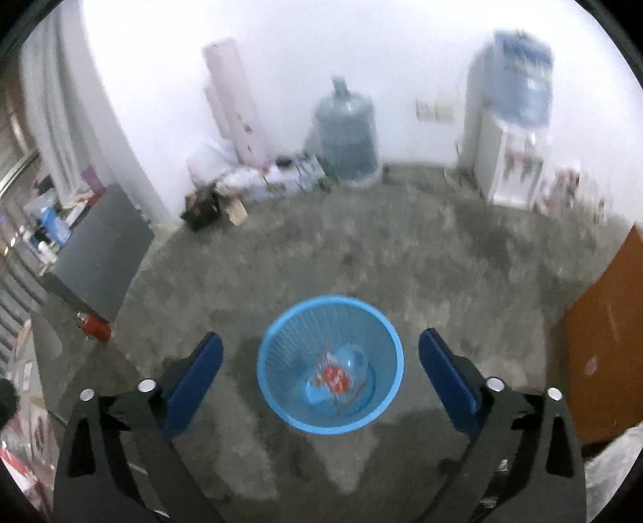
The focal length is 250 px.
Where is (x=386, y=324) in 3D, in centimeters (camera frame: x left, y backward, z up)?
(-11.8, -41.6, -10.3)

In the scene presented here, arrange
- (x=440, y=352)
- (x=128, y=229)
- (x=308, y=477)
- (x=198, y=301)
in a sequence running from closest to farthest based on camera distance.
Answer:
(x=440, y=352) < (x=308, y=477) < (x=198, y=301) < (x=128, y=229)

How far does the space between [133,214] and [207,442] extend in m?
1.088

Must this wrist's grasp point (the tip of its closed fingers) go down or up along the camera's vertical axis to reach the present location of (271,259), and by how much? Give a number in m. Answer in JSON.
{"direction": "up", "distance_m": 0.060}

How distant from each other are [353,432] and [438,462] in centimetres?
22.4

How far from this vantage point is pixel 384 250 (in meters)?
0.801

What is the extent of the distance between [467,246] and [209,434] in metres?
0.999

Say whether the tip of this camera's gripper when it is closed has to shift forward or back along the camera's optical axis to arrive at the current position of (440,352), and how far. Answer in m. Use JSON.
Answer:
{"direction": "back", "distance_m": 0.041}

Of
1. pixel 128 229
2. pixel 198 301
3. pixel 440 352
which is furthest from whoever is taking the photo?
pixel 128 229

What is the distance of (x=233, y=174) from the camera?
1135mm

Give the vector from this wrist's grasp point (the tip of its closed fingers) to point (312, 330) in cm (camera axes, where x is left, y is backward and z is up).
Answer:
(1.4, -39.2, -10.4)

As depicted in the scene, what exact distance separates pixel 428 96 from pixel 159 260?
145.2cm

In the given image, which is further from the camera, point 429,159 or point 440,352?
point 429,159

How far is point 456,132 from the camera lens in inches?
36.03

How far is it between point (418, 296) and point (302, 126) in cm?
97.7

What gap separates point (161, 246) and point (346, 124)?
104.6 centimetres

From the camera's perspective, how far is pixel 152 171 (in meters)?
0.935

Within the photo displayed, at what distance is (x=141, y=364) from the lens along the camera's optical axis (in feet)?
2.199

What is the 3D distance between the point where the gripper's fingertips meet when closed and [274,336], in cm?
34.3

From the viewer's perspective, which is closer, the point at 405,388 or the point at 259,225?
the point at 405,388

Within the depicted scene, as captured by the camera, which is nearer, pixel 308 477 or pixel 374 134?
pixel 308 477

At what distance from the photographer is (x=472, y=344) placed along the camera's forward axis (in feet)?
1.789

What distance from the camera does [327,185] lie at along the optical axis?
3.499ft

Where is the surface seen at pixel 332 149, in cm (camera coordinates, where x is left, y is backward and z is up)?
(-6.0, -99.3, 50.4)

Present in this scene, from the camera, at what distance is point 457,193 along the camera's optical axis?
92.7cm

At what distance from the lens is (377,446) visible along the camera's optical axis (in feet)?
1.456

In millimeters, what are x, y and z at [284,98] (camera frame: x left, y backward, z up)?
(166, -1001, 818)
